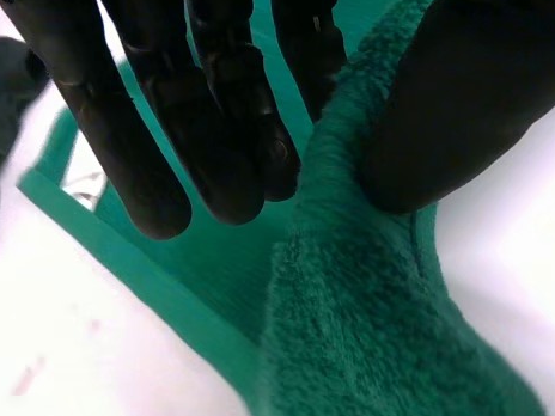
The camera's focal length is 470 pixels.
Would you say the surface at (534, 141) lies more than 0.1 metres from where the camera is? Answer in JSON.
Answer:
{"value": true}
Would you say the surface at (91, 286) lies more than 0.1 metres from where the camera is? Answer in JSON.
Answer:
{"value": true}
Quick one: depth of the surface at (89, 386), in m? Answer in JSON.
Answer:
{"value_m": 0.236}
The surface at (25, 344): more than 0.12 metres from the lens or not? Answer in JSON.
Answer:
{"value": true}
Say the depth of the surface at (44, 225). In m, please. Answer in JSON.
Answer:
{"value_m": 0.315}
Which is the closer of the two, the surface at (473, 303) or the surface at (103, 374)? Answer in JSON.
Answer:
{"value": "surface at (473, 303)"}
